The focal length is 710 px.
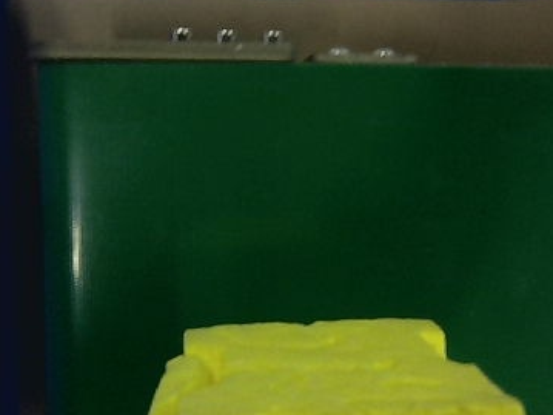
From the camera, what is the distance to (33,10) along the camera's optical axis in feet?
0.869

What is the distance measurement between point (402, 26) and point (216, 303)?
135mm

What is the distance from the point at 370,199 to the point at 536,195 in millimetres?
51

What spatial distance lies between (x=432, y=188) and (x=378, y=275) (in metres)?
0.030

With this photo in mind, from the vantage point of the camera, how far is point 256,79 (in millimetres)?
204

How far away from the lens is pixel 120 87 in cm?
20.1

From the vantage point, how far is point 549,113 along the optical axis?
213mm

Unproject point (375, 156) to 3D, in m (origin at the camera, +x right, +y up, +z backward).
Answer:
(0.029, 0.015, -0.209)

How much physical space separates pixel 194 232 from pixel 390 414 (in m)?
0.099

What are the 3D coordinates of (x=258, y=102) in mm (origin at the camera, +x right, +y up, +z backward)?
(-5, 30, -205)

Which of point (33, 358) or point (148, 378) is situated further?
point (33, 358)

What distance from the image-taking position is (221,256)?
20.7 centimetres

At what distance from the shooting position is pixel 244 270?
8.18 inches

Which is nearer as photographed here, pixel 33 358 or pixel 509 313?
pixel 509 313

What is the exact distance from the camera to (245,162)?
0.206 m

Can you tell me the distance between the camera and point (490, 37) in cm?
27.8

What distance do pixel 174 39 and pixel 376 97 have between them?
0.311 feet

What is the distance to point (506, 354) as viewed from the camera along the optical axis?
0.711 feet

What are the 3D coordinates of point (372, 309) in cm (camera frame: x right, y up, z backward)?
(2.8, -3.0, -21.2)

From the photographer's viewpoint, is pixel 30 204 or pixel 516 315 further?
pixel 30 204
